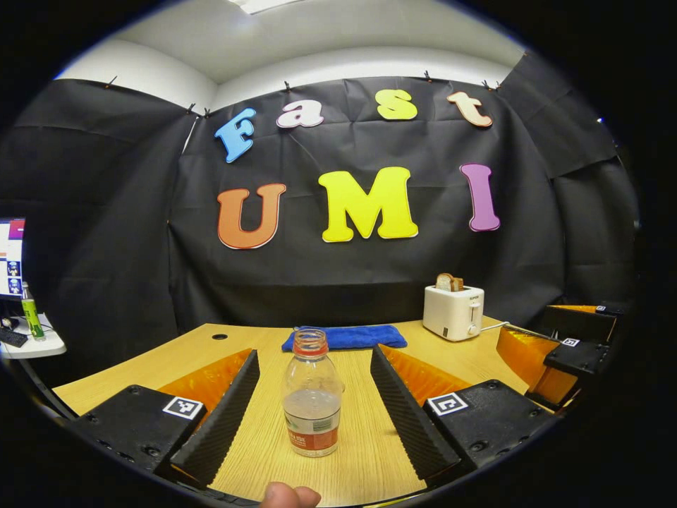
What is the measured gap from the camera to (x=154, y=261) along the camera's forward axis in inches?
26.81

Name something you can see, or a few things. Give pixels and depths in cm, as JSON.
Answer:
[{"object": "uncapped bottle", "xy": [312, 402], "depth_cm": 16.1}]

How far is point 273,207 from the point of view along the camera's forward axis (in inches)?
30.43

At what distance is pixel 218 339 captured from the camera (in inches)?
23.54

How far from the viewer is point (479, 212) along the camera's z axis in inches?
28.70

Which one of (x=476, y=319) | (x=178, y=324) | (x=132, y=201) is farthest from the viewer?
(x=178, y=324)

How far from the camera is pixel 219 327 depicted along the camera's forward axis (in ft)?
2.352

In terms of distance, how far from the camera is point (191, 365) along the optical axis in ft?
1.309

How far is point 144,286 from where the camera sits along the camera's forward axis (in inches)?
24.29

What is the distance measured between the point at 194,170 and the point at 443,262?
113.1cm

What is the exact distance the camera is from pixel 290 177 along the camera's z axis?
2.562 ft

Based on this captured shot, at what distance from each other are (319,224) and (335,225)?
0.053 metres

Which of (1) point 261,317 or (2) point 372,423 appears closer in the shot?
(2) point 372,423

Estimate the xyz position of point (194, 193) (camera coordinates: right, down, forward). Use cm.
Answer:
(-61.2, -30.4, 79.9)

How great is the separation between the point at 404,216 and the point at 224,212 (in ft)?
2.201

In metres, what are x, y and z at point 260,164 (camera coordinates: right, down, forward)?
(-0.305, -0.412, 0.804)

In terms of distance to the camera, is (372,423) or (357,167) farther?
(357,167)

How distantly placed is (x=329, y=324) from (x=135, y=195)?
96.9 cm
